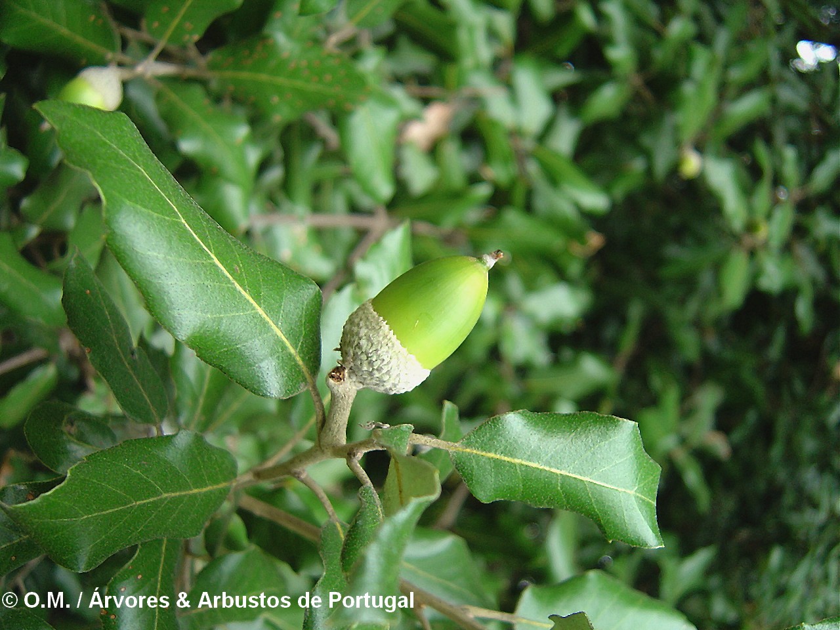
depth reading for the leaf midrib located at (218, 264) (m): 0.114
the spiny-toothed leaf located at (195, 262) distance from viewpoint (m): 0.112
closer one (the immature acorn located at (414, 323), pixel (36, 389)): immature acorn located at (414, 323)
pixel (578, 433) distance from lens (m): 0.124
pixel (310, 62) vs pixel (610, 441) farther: pixel (310, 62)
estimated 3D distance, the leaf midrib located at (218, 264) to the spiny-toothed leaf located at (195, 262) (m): 0.003
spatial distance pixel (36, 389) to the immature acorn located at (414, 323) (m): 0.088
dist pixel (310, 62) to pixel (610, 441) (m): 0.087
